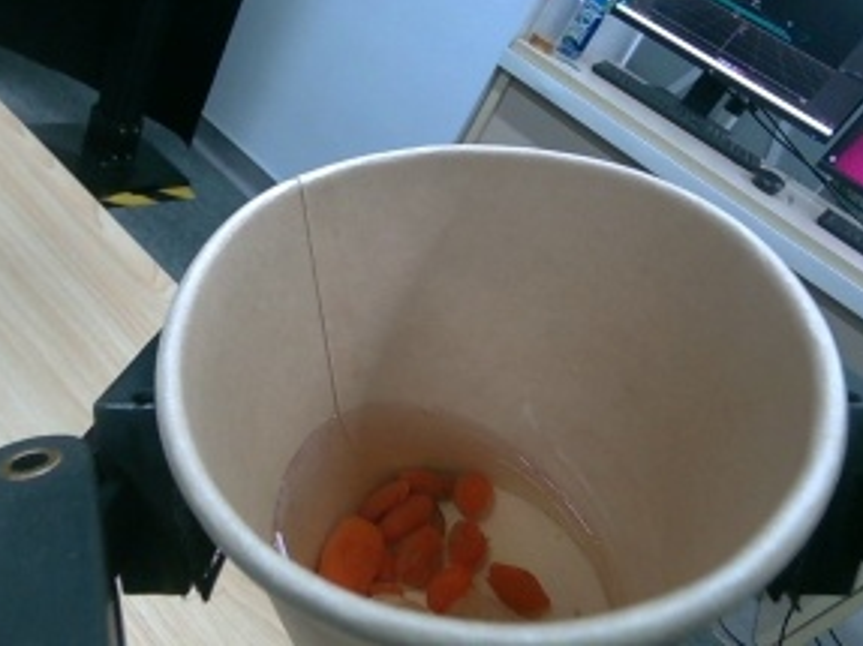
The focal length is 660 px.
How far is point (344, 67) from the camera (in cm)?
159.6
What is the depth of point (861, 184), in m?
1.374
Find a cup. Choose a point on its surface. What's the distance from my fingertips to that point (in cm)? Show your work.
Where the fingertips would meet: at (458, 323), depth ≈ 11.2 cm
Cup: at (494, 271), depth ≈ 11.4 cm
Forward = object depth − fingertip depth = 11.4 − 11.2 = 0.2 cm
Right of the fingertips ≈ 0.6 cm
Down from the fingertips ≈ -0.9 cm
Straight-line distance = √(forward² + right² + down²) = √(0.2² + 0.6² + (-0.9)²) = 1.1 cm
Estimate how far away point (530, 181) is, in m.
0.101
